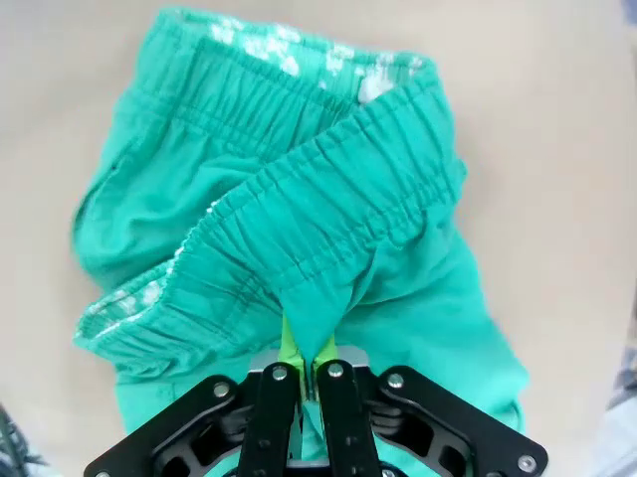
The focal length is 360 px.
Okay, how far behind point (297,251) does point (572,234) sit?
59mm

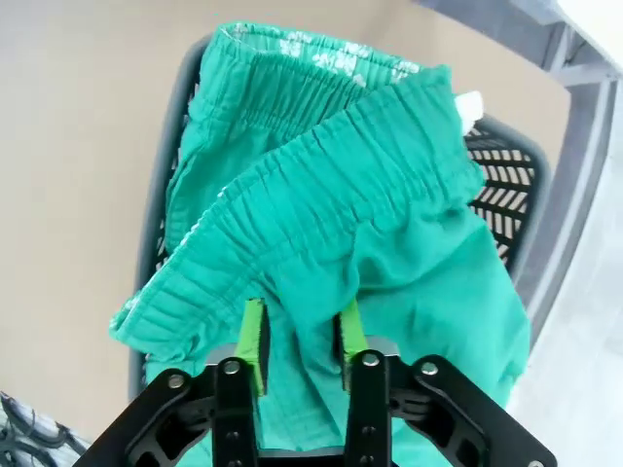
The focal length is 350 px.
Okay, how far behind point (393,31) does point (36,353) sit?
66mm

